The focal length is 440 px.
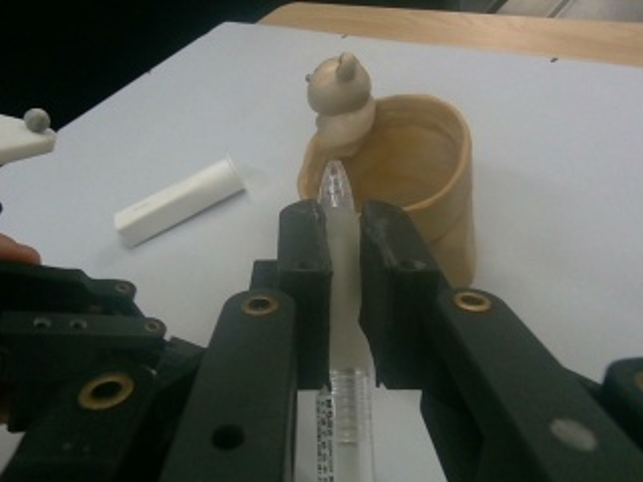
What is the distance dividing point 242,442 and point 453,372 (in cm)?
3.3

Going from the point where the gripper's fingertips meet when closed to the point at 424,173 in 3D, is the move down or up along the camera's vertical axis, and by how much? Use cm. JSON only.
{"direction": "up", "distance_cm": 3.8}

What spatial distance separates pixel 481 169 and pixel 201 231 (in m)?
0.18

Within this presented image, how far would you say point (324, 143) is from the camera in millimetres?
187

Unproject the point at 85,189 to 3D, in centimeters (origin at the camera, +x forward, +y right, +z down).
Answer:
(35.6, -19.6, -4.3)

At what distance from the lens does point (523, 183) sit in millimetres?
248

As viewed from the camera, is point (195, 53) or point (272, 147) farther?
point (195, 53)

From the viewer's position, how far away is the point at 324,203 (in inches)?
4.13

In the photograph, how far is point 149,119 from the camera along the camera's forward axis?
1.364ft

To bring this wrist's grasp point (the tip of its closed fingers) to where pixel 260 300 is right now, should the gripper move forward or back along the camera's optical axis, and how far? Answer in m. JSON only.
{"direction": "back", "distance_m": 0.039}

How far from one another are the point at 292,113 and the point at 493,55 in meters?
0.17

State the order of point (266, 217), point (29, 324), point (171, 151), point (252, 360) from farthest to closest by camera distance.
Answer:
1. point (171, 151)
2. point (266, 217)
3. point (29, 324)
4. point (252, 360)

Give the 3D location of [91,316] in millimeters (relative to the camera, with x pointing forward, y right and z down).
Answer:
(126, -68, 22)

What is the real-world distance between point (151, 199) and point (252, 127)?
0.372 feet

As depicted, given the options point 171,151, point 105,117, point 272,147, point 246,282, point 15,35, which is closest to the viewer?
point 246,282

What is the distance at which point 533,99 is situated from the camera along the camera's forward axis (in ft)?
0.97

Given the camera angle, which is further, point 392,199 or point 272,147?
point 272,147

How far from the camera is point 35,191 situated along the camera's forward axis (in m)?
0.37

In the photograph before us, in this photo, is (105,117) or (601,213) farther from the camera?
(105,117)

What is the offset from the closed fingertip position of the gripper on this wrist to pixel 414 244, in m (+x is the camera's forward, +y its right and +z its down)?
(-0.027, 0.013, -0.006)

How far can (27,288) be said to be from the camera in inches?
5.09

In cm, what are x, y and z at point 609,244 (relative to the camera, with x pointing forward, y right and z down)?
(20.9, 13.6, 0.1)

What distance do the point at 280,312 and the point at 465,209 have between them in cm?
11.6

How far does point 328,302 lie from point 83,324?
80 millimetres

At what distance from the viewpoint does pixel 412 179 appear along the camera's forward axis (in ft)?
0.69

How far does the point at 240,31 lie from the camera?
516 millimetres

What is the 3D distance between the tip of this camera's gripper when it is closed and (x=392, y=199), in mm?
116
